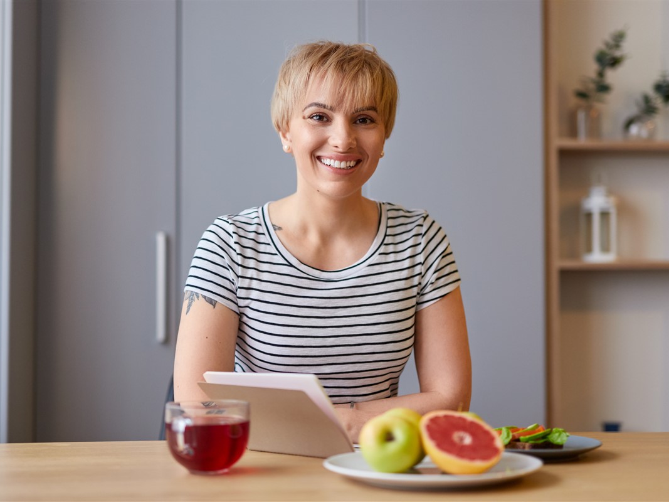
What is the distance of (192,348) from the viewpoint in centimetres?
139

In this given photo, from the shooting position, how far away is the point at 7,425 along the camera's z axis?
2.28 m

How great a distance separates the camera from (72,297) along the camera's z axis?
2.51 meters

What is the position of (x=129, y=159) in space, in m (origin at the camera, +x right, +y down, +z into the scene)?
(-0.69, -0.31, 2.54)

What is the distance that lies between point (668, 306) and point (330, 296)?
6.45 feet

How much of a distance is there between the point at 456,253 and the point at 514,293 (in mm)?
245

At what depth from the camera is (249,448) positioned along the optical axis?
3.47 feet

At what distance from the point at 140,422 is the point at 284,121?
136cm

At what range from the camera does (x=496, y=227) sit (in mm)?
2621

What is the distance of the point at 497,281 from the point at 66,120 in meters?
1.56

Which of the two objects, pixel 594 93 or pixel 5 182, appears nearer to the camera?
pixel 5 182

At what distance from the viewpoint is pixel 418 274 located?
1.59 metres

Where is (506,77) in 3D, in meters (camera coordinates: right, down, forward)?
(0.60, -0.60, 2.64)

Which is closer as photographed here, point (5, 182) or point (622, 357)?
point (5, 182)

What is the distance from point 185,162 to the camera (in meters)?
2.57

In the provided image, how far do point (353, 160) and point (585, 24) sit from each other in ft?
6.04

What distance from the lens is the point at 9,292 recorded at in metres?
2.29

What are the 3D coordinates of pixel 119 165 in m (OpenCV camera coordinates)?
(-0.73, -0.29, 2.54)

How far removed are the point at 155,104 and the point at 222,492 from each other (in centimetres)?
198

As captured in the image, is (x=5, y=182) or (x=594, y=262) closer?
(x=5, y=182)

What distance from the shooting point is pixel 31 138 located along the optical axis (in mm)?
2472
